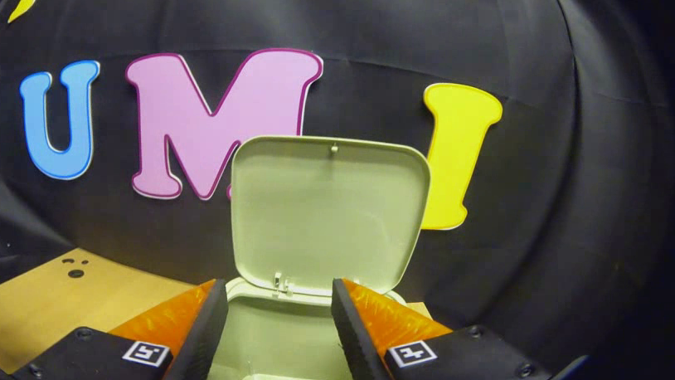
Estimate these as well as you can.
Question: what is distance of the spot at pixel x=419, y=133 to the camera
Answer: 410 mm

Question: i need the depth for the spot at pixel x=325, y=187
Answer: 246 mm

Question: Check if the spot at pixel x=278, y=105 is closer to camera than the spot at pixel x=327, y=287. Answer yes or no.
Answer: No

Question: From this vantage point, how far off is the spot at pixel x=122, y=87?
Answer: 331 mm

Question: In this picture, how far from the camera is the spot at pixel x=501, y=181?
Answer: 456 mm

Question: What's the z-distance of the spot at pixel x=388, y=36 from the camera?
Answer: 349 mm

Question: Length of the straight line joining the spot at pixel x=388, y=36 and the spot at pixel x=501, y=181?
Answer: 364 mm

